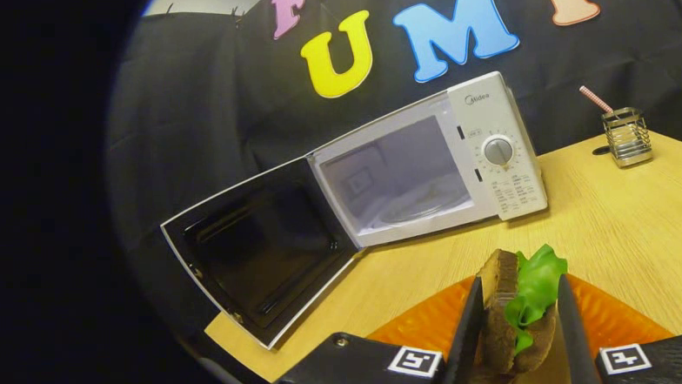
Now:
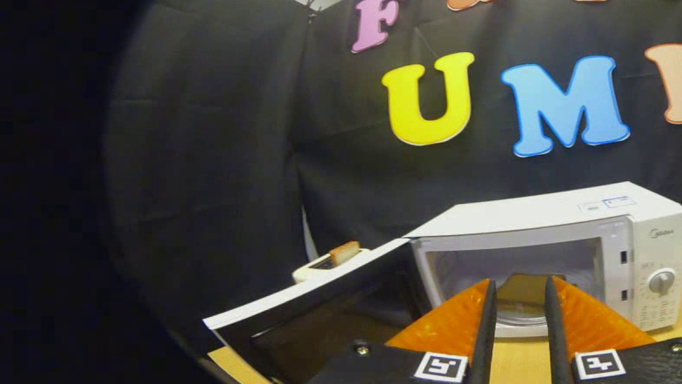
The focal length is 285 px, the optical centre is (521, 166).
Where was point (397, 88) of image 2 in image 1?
[313, 56]
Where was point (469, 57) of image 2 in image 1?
[364, 13]
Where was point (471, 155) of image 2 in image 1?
[382, 94]
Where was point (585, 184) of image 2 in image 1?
hidden
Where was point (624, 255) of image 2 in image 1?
[460, 130]
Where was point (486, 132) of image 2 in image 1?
[391, 71]
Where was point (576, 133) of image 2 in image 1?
[467, 51]
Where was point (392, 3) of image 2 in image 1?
out of view
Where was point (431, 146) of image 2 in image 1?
[349, 94]
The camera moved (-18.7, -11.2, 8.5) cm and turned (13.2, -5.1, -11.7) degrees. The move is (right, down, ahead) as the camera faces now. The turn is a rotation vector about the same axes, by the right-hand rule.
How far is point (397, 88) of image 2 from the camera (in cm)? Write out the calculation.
Match in image 1: (313, 56)
Lens distortion: too large to triangulate
Depth by eye ≈ 85.8 cm
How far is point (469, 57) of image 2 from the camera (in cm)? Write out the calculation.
Match in image 1: (364, 13)
Lens distortion: too large to triangulate
Depth by eye ≈ 83.7 cm
